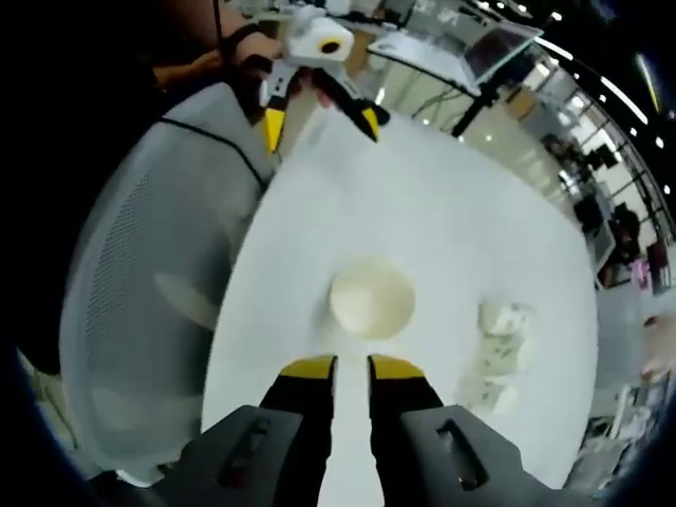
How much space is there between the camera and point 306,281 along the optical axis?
268 mm

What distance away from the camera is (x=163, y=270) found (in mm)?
181

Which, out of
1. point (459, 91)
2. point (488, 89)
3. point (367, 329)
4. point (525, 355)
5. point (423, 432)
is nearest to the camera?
point (423, 432)

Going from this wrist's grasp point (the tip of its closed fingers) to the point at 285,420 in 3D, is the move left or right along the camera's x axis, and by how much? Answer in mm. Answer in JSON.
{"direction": "left", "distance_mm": 31}

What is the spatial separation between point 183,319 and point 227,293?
0.240 ft

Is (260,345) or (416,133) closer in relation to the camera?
(260,345)

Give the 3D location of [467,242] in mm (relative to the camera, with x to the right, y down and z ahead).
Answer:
(206, -26, 355)

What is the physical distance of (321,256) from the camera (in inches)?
11.17

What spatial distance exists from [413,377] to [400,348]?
0.640ft

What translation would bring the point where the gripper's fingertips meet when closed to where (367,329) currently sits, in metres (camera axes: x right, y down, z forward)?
(0.002, -0.001, 0.036)

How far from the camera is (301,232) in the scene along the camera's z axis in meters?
0.288

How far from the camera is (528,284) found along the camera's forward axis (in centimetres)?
36.9

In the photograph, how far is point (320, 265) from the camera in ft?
0.915

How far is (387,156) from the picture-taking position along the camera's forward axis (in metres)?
0.380

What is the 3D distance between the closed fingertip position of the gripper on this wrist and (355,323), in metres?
0.037

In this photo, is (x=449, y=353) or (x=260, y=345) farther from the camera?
(x=449, y=353)

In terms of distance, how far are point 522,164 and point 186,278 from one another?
364.8 cm

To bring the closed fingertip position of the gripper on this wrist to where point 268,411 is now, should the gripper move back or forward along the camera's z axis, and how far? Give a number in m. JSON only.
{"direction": "back", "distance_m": 0.071}

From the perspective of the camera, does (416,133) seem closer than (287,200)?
No

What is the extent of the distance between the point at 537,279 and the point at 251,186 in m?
0.601

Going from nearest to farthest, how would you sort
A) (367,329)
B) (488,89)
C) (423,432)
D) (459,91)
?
(423,432) → (367,329) → (459,91) → (488,89)

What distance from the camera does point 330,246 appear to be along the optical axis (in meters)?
0.291

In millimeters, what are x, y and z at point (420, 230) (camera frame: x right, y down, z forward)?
(111, -41, 336)

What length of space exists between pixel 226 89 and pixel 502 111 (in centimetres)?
495.7

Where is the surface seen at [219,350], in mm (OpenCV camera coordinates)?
(-151, 107, 212)

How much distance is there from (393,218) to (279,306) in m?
0.206

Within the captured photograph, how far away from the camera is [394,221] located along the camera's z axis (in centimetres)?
33.0
